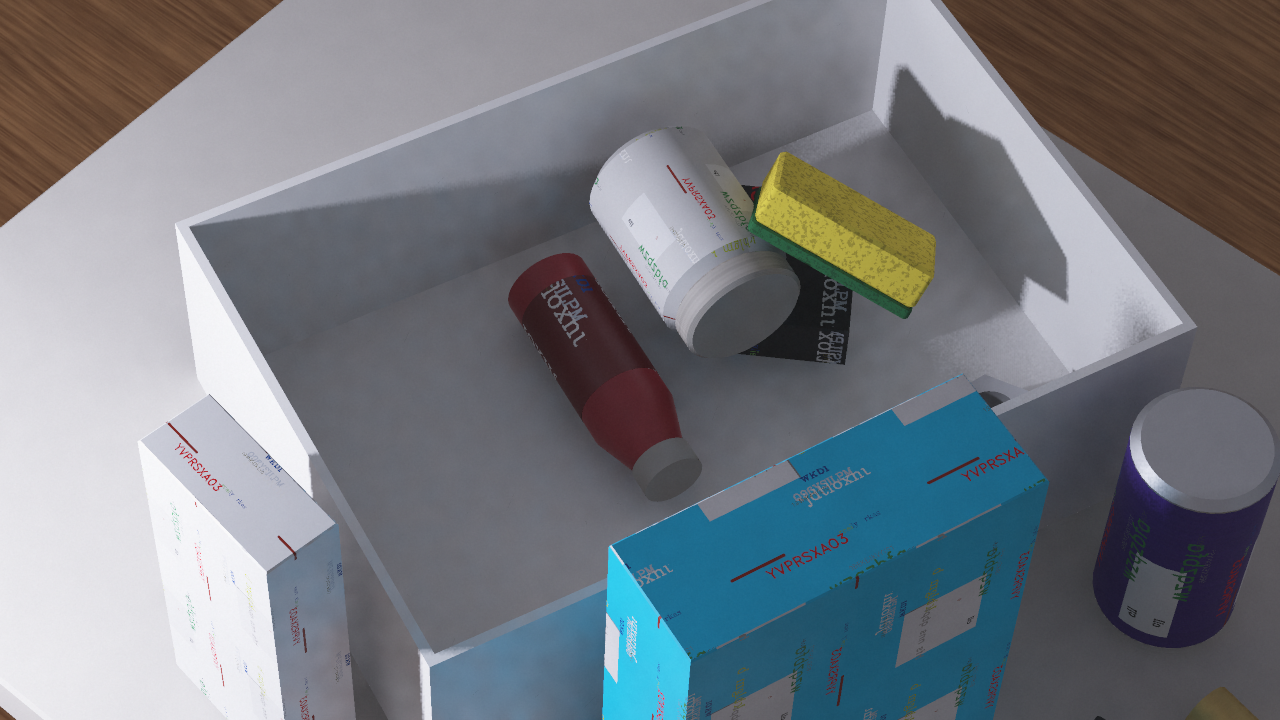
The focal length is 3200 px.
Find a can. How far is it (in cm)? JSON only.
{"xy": [1185, 516], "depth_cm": 137.3}
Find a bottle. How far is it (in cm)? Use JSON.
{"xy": [604, 373], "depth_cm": 149.2}
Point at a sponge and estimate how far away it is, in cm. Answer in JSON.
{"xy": [843, 235], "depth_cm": 147.3}
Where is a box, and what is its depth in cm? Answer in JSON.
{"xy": [247, 572], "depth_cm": 128.1}
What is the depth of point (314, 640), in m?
1.33
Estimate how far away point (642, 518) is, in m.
1.49
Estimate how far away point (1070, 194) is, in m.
1.48
